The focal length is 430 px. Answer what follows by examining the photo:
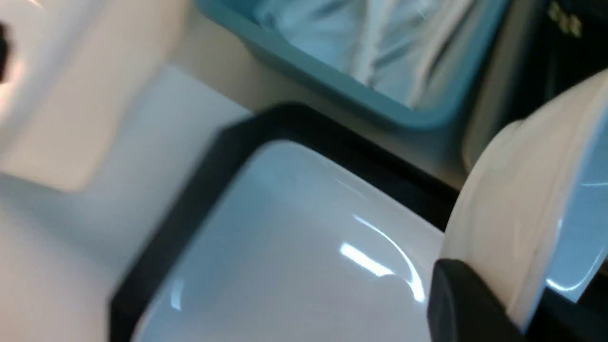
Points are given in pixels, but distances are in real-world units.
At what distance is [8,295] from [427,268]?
36.7 centimetres

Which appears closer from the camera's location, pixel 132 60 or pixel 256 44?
pixel 256 44

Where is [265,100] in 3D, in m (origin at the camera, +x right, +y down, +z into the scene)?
(-0.047, -0.078, 0.429)

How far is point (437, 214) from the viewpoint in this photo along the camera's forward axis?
0.390 meters

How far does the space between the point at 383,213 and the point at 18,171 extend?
1.124 ft

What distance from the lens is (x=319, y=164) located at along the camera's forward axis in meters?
0.395

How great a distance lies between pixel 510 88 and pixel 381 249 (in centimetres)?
17.3

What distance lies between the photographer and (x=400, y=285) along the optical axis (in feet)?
1.211

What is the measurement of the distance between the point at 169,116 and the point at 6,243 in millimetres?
186

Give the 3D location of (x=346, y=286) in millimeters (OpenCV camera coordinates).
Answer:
(29, 93, 371)

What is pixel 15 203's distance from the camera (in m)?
0.405

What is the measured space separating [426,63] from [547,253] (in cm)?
35.3

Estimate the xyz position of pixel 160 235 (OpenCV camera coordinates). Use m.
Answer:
(-0.137, 0.051, 0.387)

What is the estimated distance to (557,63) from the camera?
417mm

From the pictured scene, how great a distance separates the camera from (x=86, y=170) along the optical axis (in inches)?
16.18

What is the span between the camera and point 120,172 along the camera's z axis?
41.0cm

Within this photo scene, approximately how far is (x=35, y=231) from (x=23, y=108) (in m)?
0.125

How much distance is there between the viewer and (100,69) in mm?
439

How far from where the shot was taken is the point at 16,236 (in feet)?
1.296
